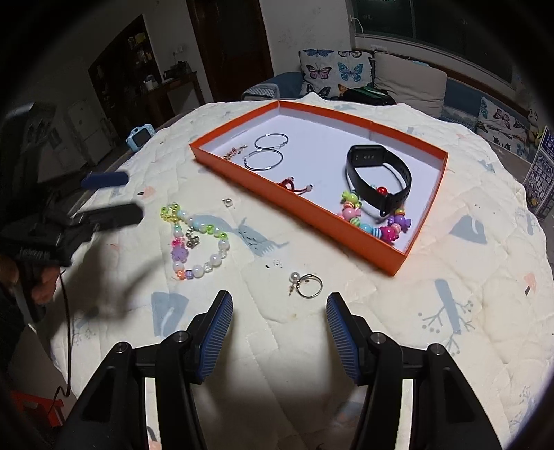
Guess how far the surface at (375, 233) is from the lens. Answer in millimetres. Leave out the unit.
156
Please report the distance between the lens and the pearl stud near (294, 277). Answer in millimetres. Leave out the unit.
154
Give me the depth of the surface at (341, 344). Answer in millimetres. Leave out the unit.
85
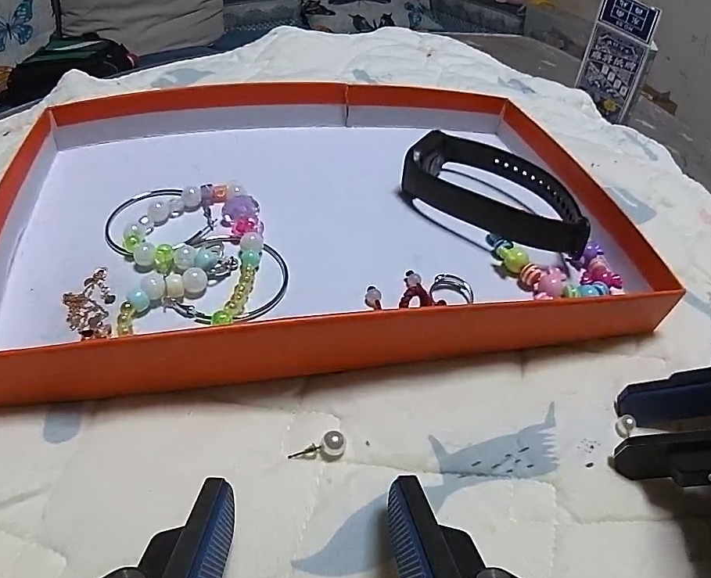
Guess how far the surface at (343, 227) is from the lens. Answer in millimetres. Leave out the unit.
218
Please report the distance between the lens and the orange tray near (279, 359). Answer in millimetres. Leave out the unit.
146
Give me the depth of the surface at (603, 185). Answer in millimetres. Leave out the unit.
291
